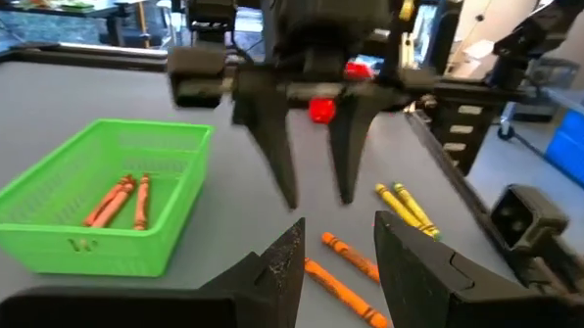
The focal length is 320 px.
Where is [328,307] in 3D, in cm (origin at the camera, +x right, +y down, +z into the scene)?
(2.6, 10.0, 21.7)

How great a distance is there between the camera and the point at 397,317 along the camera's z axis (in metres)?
0.081

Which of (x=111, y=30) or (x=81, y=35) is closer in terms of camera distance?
(x=111, y=30)

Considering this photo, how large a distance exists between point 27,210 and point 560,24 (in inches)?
28.99

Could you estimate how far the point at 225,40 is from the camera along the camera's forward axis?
62.3 cm

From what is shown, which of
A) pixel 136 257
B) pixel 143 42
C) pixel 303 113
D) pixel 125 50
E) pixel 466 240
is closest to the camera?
pixel 136 257

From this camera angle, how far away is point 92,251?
0.197 metres

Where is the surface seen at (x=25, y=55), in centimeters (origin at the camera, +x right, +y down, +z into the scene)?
(-50.0, -20.5, 61.5)

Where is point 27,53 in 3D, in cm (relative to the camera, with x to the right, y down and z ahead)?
(-49.8, -20.9, 61.7)

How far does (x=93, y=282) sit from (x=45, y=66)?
56.2cm

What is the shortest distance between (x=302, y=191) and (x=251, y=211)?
6.1 cm

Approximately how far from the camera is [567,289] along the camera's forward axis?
8.36 inches

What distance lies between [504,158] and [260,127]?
2.470m

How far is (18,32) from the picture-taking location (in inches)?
117.90

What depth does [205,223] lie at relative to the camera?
0.281 meters

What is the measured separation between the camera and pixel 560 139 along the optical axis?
209.7 centimetres

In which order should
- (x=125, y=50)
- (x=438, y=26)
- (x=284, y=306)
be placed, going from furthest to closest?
1. (x=438, y=26)
2. (x=125, y=50)
3. (x=284, y=306)

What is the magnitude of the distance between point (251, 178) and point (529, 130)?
304.5 centimetres

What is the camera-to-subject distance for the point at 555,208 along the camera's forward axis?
238mm

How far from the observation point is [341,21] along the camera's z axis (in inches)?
6.32

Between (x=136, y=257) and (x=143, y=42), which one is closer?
(x=136, y=257)

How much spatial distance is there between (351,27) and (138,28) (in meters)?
2.467
